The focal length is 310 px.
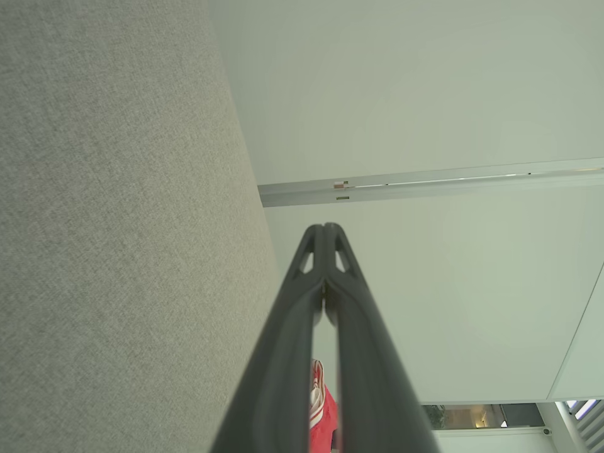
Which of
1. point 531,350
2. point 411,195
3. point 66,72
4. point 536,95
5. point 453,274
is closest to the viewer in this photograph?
point 66,72

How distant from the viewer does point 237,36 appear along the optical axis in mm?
627

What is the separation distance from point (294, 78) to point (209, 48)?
1.190ft

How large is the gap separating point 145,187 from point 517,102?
0.756 m

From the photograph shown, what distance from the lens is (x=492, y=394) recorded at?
4.217 ft

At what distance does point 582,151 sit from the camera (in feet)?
2.240

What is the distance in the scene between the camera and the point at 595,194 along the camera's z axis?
74.7 centimetres

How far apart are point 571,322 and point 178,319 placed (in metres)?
1.312

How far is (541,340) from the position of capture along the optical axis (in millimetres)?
1082

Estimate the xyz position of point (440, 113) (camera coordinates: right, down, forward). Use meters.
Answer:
(0.312, -0.256, 0.670)

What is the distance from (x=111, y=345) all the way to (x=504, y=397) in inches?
62.80

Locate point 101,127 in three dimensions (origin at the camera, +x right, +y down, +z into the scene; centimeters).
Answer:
(-12.3, -6.1, 18.6)

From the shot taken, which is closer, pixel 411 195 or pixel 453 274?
pixel 411 195

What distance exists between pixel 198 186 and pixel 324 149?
512mm

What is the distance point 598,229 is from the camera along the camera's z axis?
2.642 feet

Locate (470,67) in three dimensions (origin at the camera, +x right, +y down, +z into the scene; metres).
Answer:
(0.351, -0.331, 0.605)

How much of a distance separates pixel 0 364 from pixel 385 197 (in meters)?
0.786

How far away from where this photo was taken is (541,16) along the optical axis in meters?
0.539

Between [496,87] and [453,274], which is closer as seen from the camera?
[496,87]

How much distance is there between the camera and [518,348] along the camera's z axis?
1114 mm

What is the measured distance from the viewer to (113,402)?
19.2 centimetres

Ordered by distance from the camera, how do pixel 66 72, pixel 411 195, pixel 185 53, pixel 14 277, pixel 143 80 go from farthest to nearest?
pixel 411 195 → pixel 185 53 → pixel 143 80 → pixel 66 72 → pixel 14 277

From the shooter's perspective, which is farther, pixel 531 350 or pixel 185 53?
pixel 531 350
